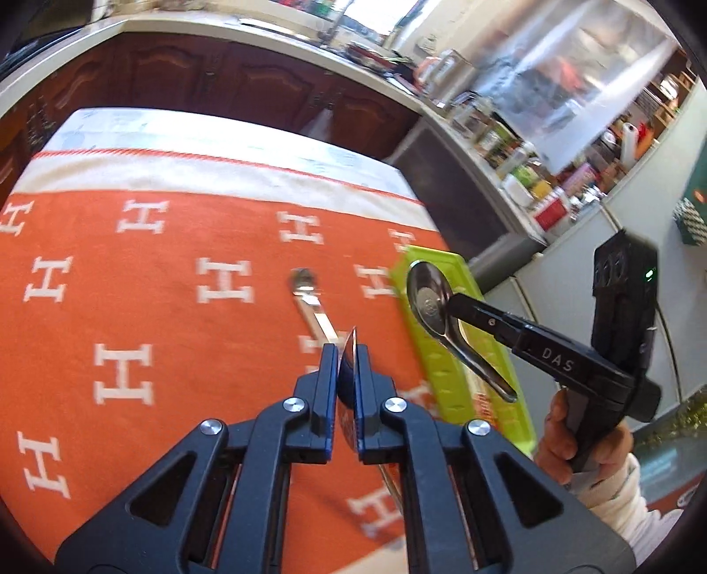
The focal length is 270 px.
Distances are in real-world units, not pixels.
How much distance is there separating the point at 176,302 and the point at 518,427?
40.0cm

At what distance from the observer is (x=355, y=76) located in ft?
2.339

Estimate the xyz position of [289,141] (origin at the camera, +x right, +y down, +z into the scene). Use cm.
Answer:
(-9.4, -22.7, 40.3)

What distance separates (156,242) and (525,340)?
0.275 meters

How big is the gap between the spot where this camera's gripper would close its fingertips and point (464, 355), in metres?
0.085

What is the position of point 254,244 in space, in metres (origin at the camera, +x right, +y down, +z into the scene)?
(-0.088, -0.032, 0.249)

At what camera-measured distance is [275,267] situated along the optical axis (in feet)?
0.816

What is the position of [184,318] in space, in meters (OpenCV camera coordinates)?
(-0.122, 0.030, 0.177)

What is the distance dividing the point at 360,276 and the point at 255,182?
168 millimetres

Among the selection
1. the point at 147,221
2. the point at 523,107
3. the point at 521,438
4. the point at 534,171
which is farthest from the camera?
the point at 523,107

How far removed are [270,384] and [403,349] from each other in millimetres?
147

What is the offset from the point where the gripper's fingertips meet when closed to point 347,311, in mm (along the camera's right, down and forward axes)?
(2, -3, 135)

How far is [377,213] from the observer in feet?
1.311

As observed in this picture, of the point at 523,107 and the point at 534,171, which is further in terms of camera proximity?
the point at 523,107

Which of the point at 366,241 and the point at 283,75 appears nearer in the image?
the point at 366,241

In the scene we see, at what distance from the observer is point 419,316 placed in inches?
6.80

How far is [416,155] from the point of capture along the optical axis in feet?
3.033

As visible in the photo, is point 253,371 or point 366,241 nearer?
point 253,371

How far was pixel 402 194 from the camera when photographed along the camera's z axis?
1.647 ft

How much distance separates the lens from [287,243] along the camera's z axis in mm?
274

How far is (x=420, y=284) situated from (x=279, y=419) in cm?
13.4

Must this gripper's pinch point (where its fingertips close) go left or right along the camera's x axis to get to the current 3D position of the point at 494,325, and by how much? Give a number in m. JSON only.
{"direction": "right", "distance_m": 0.089}

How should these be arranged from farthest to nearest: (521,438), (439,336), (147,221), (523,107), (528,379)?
(523,107) → (528,379) → (521,438) → (147,221) → (439,336)

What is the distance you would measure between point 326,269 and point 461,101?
3.477 ft

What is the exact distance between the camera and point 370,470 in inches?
7.13

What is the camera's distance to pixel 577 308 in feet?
1.598

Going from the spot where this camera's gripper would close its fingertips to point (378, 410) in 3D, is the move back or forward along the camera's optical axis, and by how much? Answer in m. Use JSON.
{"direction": "back", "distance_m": 0.058}
